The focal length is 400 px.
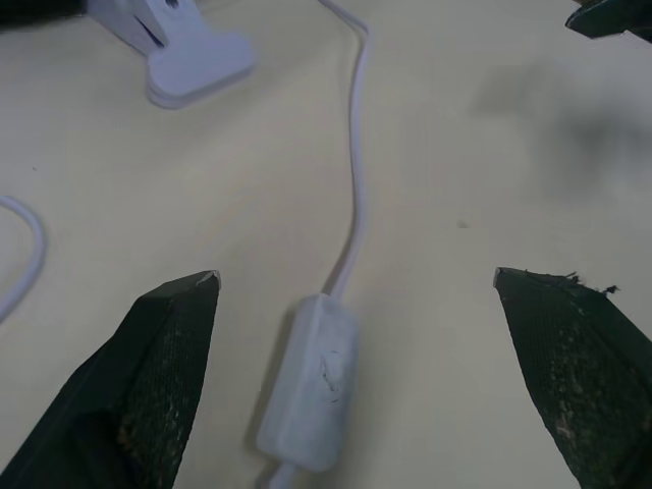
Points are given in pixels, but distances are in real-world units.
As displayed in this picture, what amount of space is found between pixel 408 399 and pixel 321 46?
0.833 feet

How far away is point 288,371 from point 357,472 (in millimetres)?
43

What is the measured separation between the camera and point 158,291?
82 mm

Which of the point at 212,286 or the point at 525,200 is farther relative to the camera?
the point at 525,200

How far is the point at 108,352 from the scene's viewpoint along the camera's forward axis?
0.213ft

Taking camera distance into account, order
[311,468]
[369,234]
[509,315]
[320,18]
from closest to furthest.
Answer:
[509,315] < [311,468] < [369,234] < [320,18]

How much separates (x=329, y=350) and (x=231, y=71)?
18.1 centimetres

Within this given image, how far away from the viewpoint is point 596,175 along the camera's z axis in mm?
299

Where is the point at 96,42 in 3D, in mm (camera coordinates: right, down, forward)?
(-138, -123, 238)

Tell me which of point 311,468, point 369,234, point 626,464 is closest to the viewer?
point 626,464

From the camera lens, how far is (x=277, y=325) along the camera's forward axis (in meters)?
0.166

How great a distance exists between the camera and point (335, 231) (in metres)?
0.207

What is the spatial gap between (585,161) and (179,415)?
0.337 m

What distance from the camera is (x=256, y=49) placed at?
0.278 meters

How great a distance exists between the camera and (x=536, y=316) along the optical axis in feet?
0.275

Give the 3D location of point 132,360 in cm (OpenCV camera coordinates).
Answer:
(-3.0, 1.8, 6.3)

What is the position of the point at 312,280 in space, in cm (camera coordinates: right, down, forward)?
(-0.6, 1.6, 18.5)

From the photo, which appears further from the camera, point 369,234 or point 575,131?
point 575,131

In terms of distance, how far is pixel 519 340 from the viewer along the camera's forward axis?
9.2 centimetres

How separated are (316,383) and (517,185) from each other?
0.201m

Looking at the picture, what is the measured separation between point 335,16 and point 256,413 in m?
0.308

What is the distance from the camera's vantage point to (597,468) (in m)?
0.066

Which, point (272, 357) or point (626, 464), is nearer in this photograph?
point (626, 464)
